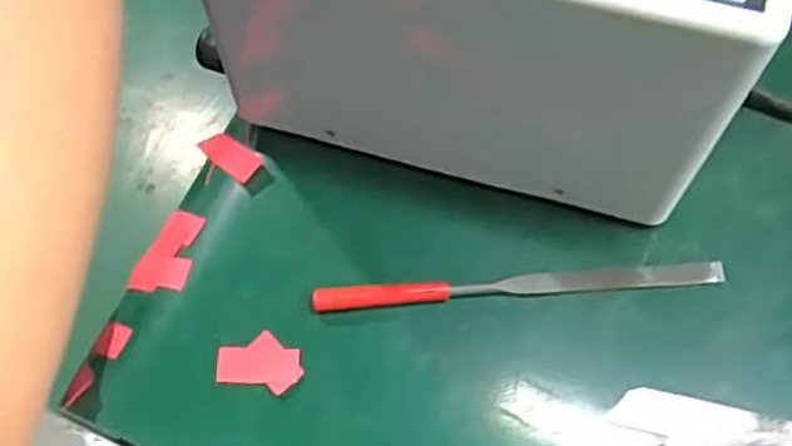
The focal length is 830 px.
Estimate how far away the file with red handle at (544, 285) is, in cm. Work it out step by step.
Edge pixels: (311, 301), (723, 272)
True size ~ 18.6 cm
Size in pixels = sqrt((723 - 311)**2 + (301 - 272)**2) = 413 px
Depth = focal length * true size / size in pixels = 830 * 18.6 / 413 = 37.4 cm
